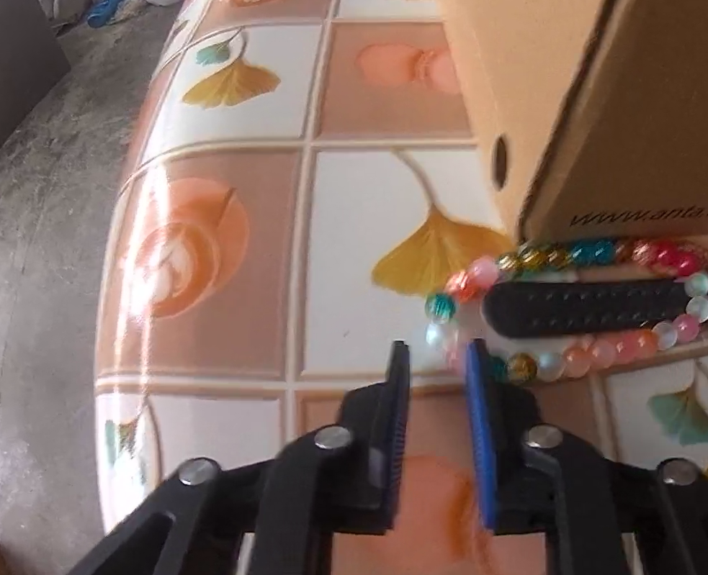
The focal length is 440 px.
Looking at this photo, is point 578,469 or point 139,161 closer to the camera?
point 578,469

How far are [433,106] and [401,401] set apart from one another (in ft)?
0.470

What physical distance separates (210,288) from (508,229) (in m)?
0.111

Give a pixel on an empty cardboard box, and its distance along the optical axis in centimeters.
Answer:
(667, 77), 7.4 centimeters

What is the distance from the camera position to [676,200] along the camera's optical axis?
0.122 m

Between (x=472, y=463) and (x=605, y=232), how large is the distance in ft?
0.312

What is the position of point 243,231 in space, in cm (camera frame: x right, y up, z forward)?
(-4.3, 2.1, 16.6)

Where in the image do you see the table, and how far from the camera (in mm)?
(235,250), 163 mm

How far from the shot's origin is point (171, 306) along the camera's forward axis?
15.5 cm

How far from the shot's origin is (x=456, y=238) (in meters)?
0.158

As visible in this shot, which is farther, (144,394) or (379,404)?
(144,394)

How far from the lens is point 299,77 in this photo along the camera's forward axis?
0.202 m

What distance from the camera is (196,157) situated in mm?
184

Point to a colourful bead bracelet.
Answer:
(552, 361)

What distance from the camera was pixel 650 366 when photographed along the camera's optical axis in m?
0.130

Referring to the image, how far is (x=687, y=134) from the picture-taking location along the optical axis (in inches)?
3.58

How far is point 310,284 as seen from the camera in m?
0.155

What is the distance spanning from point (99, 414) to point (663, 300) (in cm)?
21.8

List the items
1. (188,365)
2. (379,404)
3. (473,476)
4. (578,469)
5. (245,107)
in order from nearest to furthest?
(578,469)
(379,404)
(473,476)
(188,365)
(245,107)

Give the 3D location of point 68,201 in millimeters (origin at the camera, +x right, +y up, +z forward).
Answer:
(-616, 158, 786)
